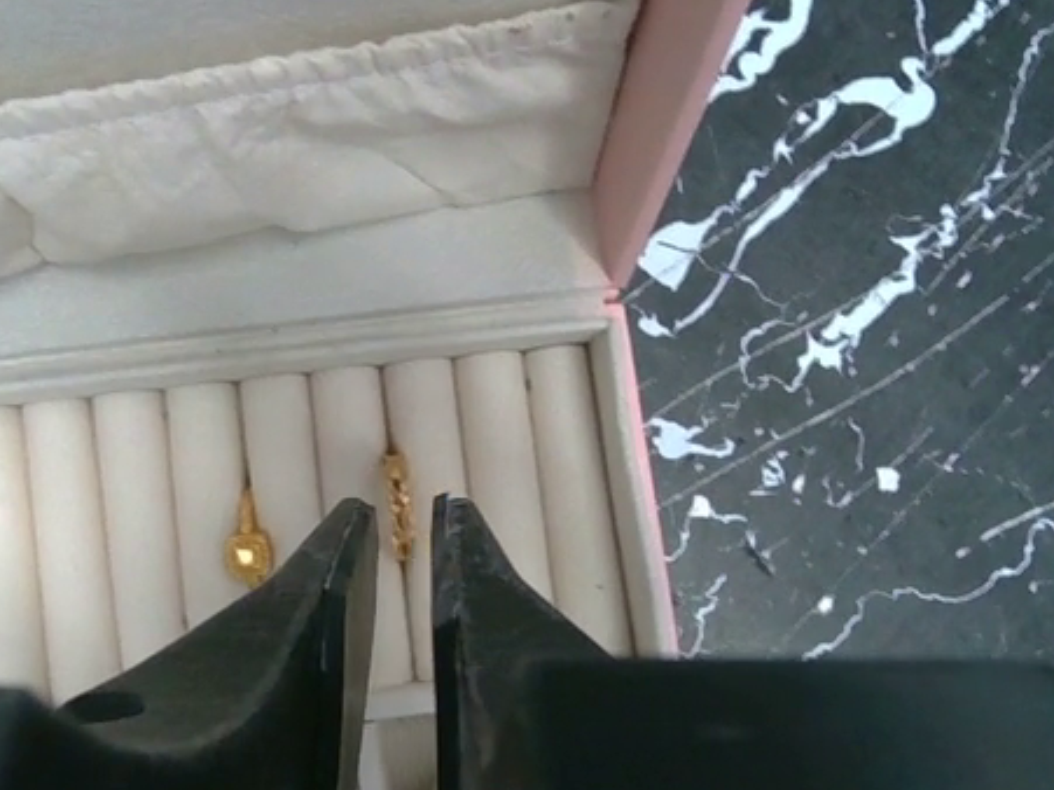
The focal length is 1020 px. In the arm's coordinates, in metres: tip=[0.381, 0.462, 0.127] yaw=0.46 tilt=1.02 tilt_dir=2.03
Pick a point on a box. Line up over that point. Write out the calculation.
Box: pixel (211, 220)
Going straight down, the gripper lands at: (403, 525)
Error right in the picture ~ -0.029 m
Error up in the picture ~ 0.047 m
Picture right, in the arm's axes = (cos(yaw), sin(yaw)) = (cos(0.46), sin(0.46)) = (0.896, 0.444)
Picture up, in the arm's axes = (-sin(yaw), cos(yaw)) = (-0.444, 0.896)
Move = error right * picture right + error up * picture up = -0.029 * (0.896, 0.444) + 0.047 * (-0.444, 0.896) = (-0.047, 0.029) m
Target = tip + move = (0.381, 0.462) + (-0.047, 0.029) = (0.334, 0.491) m
Length of the move = sqrt((-0.047)**2 + 0.029**2) = 0.055 m
Lined up before the move (within 0.02 m)? 0.055 >= 0.02, so no
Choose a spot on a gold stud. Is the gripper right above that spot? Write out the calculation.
Gold stud: pixel (246, 543)
Going straight down, the gripper lands at: (403, 525)
Error right in the picture ~ -0.029 m
Error up in the picture ~ -0.004 m
Picture right, in the arm's axes = (cos(yaw), sin(yaw)) = (cos(0.46), sin(0.46)) = (0.896, 0.444)
Picture up, in the arm's axes = (-sin(yaw), cos(yaw)) = (-0.444, 0.896)
Move = error right * picture right + error up * picture up = -0.029 * (0.896, 0.444) + (-0.004) * (-0.444, 0.896) = (-0.024, -0.016) m
Target = tip + move = (0.381, 0.462) + (-0.024, -0.016) = (0.357, 0.446) m
Length of the move = sqrt((-0.024)**2 + (-0.016)**2) = 0.029 m
Lined up (within 0.02 m)? 0.029 >= 0.02, so no
